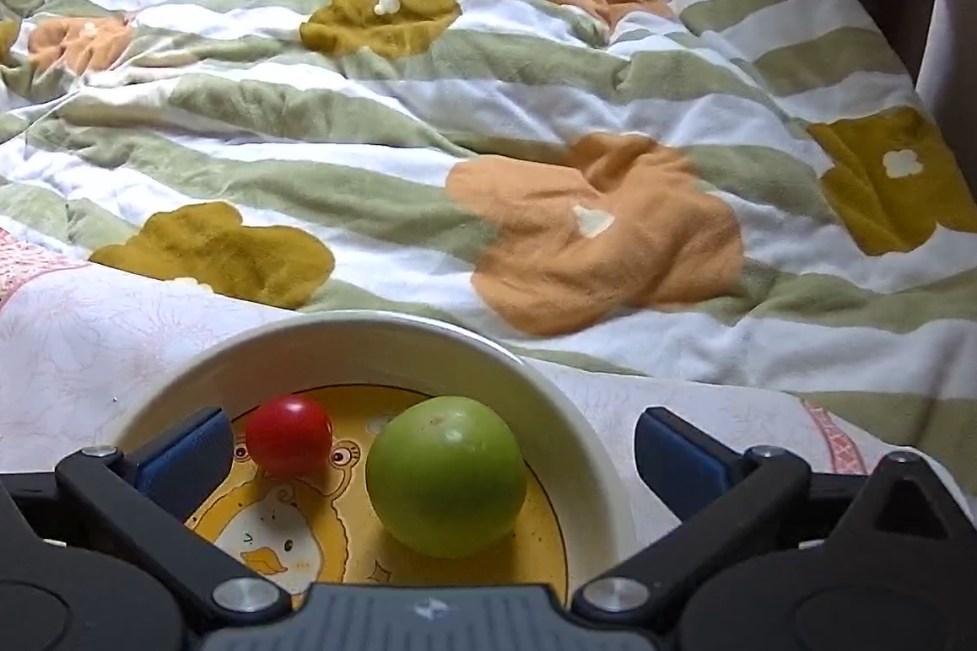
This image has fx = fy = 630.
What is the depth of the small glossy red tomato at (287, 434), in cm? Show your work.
Physical size ≈ 3.1 cm
Edges: (276, 398), (301, 478)
Size in pixels = √((301 - 276)² + (478 - 398)²) = 84 px
Depth = focal length · physical size / size in pixels = 630 · 3.1 / 84 = 23.2 cm
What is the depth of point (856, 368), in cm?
39.6
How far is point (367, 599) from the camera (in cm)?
5.7
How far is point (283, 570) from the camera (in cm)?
20.5
